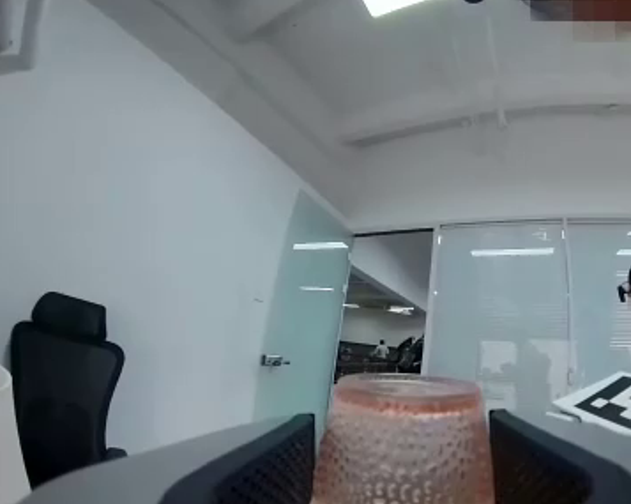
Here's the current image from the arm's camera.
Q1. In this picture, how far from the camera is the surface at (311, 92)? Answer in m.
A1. 2.51 m

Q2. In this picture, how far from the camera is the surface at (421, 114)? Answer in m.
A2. 2.25 m

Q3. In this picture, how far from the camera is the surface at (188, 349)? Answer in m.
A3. 1.46 m

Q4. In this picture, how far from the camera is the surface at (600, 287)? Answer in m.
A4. 1.17 m

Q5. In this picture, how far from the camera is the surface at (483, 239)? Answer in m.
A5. 1.86 m

